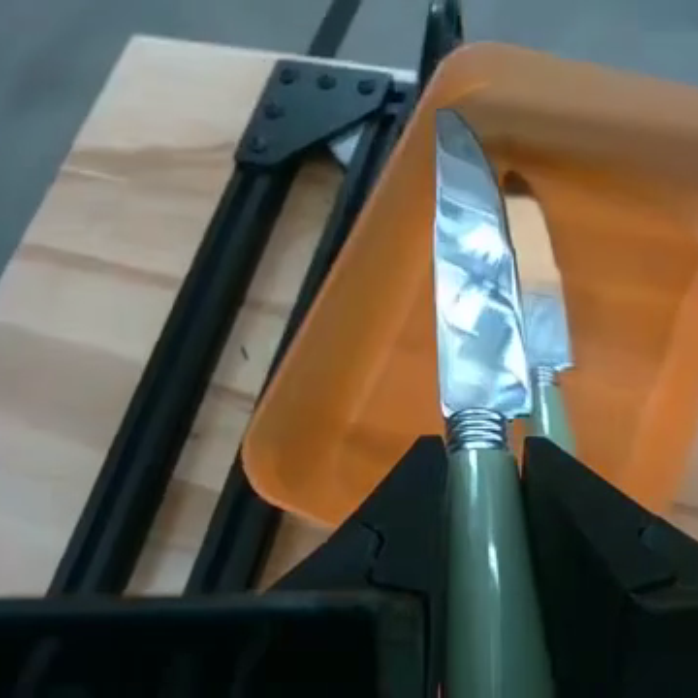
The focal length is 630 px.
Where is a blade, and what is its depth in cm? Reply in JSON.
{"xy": [483, 369], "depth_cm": 11.1}
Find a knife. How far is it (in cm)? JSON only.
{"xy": [495, 638], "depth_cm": 7.9}
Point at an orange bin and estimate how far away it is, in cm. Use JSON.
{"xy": [646, 156], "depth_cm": 24.4}
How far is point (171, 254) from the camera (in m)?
0.30
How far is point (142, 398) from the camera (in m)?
0.26
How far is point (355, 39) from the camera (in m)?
1.45
